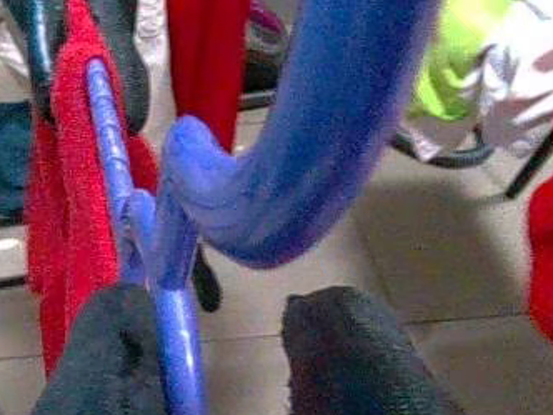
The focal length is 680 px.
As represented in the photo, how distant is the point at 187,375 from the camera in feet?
0.279

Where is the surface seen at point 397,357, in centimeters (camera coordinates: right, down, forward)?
(1.3, 1.7, 7.7)

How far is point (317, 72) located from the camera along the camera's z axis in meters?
0.051

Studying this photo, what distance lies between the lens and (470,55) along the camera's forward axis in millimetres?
544

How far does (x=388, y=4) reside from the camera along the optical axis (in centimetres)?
4.9

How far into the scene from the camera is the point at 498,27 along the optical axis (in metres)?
0.533

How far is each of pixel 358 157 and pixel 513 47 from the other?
19.23 inches

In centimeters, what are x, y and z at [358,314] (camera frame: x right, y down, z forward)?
(1.0, 1.3, 8.5)

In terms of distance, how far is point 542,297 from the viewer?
0.482 metres

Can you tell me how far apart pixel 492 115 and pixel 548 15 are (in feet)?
0.249

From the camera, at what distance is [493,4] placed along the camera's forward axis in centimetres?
54.5

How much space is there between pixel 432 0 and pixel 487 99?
49.4cm

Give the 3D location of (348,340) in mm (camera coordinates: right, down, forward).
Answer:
(8, 16, 80)

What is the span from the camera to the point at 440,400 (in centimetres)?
7.1

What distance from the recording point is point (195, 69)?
0.882 m

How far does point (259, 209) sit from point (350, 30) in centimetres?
1.6

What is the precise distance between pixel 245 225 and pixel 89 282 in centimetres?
7.9

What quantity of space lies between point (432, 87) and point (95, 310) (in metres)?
0.532
